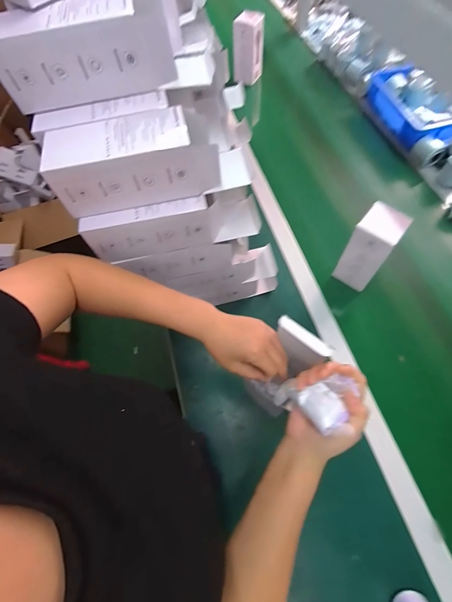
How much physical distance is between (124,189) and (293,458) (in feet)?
1.18

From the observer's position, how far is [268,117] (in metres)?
1.04

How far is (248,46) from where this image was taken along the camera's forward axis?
87.3 centimetres

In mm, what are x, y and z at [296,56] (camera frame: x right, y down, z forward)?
(267, -922, 1043)

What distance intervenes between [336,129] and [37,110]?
0.93 meters

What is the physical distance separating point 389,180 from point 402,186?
0.169 ft

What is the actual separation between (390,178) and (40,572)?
1063mm

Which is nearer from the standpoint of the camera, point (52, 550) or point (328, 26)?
point (52, 550)

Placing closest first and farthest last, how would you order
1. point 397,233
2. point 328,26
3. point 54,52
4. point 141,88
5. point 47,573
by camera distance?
point 47,573 → point 54,52 → point 141,88 → point 397,233 → point 328,26

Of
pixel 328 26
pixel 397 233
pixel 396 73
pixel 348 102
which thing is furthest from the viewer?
pixel 328 26

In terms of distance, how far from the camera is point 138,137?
0.31 meters

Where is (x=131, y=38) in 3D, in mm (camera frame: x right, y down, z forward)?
(-102, -282, 301)

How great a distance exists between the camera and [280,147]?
1028mm

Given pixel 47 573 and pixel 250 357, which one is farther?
pixel 250 357

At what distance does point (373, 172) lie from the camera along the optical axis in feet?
2.94

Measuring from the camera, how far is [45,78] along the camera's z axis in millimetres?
314

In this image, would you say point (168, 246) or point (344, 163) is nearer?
point (168, 246)

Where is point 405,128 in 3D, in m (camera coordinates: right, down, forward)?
(0.497, -0.477, 0.760)

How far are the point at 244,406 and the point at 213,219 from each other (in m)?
0.34

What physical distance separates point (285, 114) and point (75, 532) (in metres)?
1.22

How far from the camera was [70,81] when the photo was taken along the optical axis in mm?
322

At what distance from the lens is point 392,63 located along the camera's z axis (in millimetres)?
853

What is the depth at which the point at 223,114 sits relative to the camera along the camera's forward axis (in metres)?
0.42
